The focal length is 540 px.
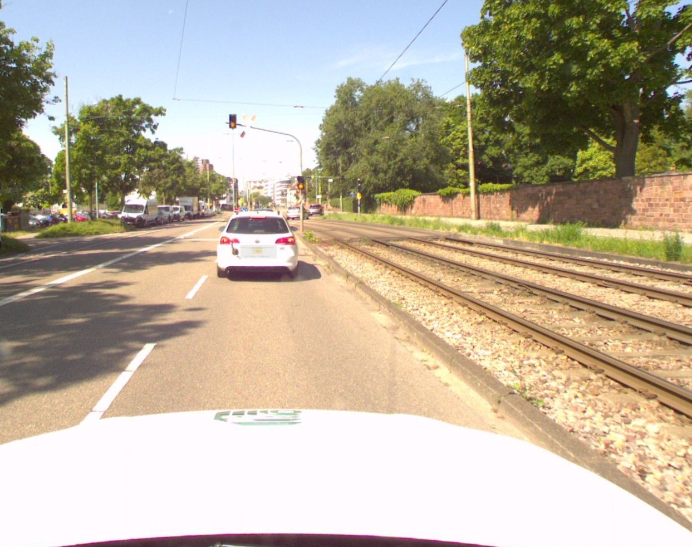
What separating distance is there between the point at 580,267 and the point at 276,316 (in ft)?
28.4

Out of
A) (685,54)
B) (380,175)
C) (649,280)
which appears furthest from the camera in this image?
(380,175)

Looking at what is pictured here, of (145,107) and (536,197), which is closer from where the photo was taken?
(536,197)

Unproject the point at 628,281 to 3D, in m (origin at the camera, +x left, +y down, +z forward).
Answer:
(-4.86, 0.05, 10.73)

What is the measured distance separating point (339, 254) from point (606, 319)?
936 cm

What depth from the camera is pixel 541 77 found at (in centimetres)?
2074

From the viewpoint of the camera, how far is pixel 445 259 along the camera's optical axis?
14.4 metres

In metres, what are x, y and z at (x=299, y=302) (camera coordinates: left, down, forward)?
(0.80, 0.44, 8.73)

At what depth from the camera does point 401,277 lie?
11742mm

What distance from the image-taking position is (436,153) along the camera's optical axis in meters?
73.9

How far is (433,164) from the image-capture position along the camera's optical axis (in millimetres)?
72656

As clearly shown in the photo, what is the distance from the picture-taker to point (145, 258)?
15.4 metres

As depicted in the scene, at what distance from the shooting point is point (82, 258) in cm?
1624

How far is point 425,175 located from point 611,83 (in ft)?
148

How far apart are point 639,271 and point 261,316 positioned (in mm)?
8508

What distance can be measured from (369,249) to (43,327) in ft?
44.0

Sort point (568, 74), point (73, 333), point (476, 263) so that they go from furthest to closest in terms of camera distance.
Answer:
point (568, 74) > point (476, 263) > point (73, 333)

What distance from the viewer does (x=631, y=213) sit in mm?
23252

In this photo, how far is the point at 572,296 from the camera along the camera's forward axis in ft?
29.1

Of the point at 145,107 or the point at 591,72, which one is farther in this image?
the point at 145,107

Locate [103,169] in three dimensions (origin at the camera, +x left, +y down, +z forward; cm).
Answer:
(1803, -751, 3713)

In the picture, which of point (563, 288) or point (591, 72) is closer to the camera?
point (563, 288)

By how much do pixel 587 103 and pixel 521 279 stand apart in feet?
45.0
